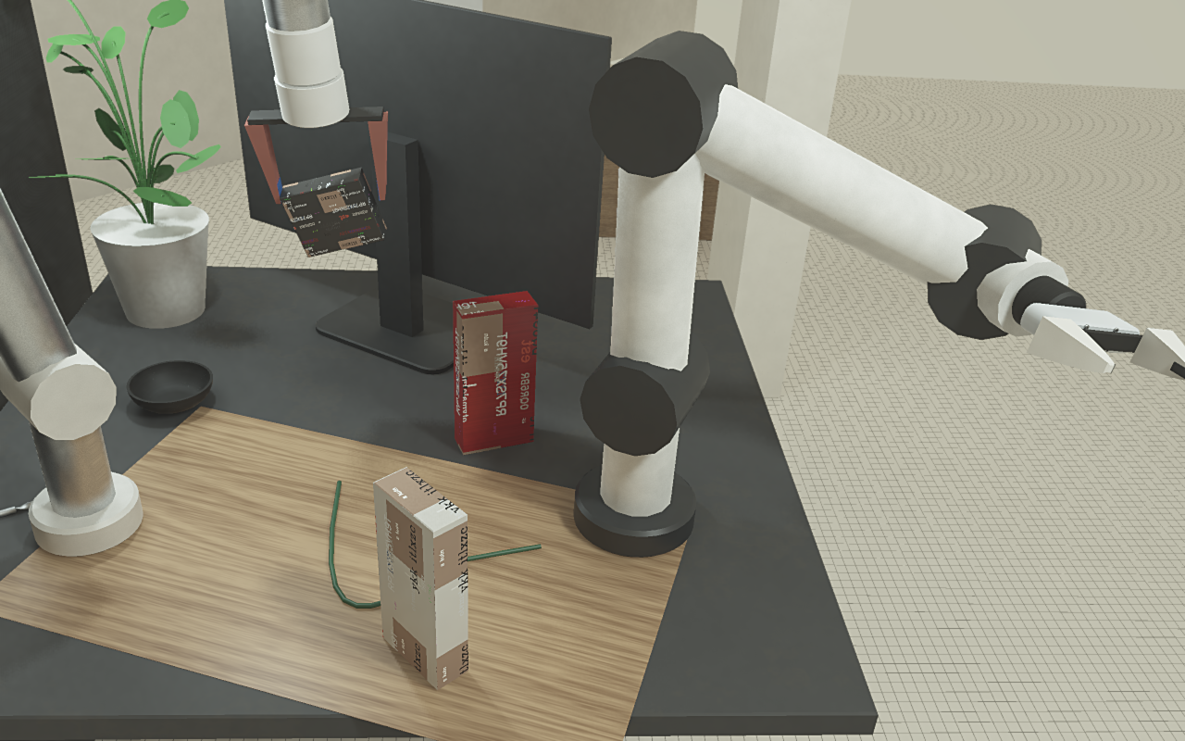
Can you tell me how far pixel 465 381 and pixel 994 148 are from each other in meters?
3.96

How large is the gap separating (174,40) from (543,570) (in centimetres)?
310.0

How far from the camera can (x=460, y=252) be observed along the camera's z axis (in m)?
1.34

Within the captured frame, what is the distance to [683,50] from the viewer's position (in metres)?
0.85

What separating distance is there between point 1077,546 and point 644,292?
1664 millimetres

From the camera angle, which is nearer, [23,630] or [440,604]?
[440,604]

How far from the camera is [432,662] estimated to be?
35.12 inches

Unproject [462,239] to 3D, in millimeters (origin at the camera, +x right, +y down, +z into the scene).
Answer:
(-166, -167, 1325)

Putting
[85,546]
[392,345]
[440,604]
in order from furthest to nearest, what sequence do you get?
[392,345] → [85,546] → [440,604]

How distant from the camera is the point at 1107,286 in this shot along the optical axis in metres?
3.35

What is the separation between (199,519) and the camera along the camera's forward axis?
1080 millimetres

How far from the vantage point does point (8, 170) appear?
1.33m

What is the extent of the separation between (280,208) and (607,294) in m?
0.49

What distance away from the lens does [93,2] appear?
3249 mm

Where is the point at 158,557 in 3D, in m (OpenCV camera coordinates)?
(-0.429, 0.185, 1.028)

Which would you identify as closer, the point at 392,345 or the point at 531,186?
the point at 531,186

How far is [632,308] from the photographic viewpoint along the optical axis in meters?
0.95
